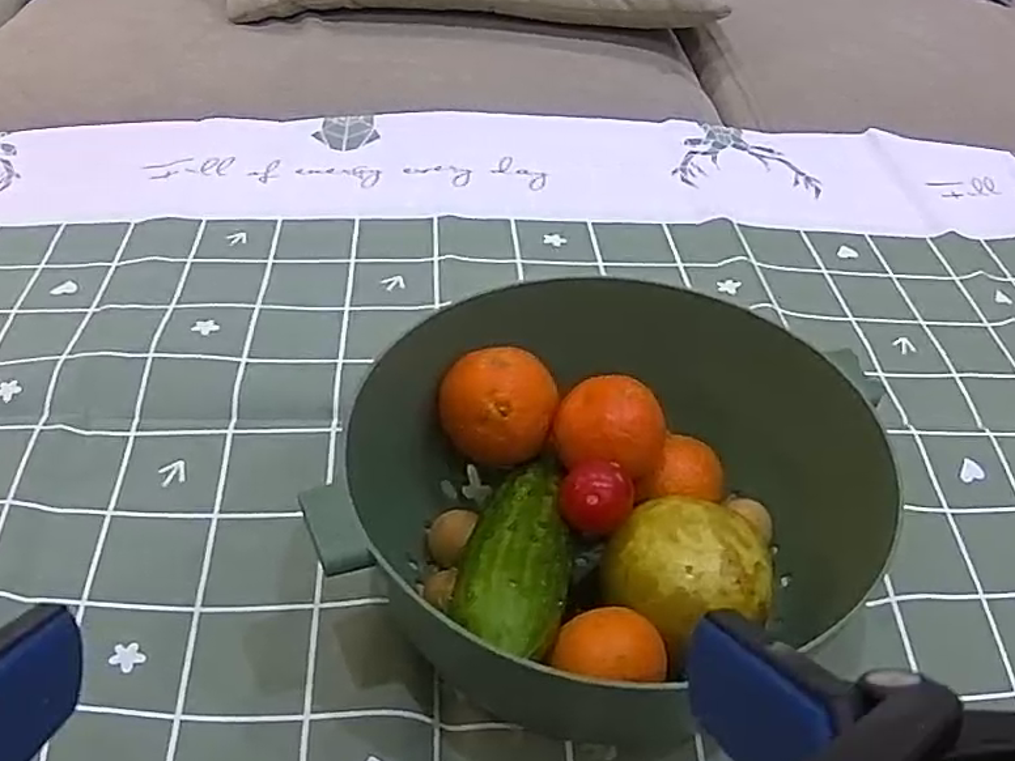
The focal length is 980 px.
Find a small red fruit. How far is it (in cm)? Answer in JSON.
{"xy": [597, 497], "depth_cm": 33.3}
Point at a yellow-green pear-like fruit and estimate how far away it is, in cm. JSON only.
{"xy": [688, 575], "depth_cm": 30.8}
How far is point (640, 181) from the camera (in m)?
0.627
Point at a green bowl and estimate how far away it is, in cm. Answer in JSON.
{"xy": [823, 405], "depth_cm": 35.2}
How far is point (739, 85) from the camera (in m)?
0.779
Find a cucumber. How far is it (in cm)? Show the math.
Location: (516, 558)
Edges: (467, 540), (574, 569)
Size in pixels = √((574 − 467)² + (569 − 540)²) = 111 px
Actual size ≈ 3.7 cm
Depth = focal length × actual size / size in pixels = 980 × 3.7 / 111 = 32.7 cm
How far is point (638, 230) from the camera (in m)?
0.577
